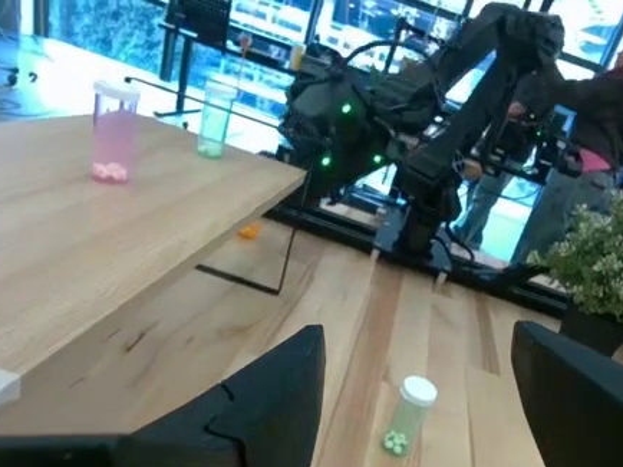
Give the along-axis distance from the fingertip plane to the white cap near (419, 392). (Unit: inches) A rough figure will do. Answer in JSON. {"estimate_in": 8}
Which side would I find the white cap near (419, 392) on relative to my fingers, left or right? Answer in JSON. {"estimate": "right"}
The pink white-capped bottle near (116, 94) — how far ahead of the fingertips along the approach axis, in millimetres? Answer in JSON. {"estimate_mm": 197}
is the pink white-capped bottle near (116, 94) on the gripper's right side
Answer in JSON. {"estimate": false}
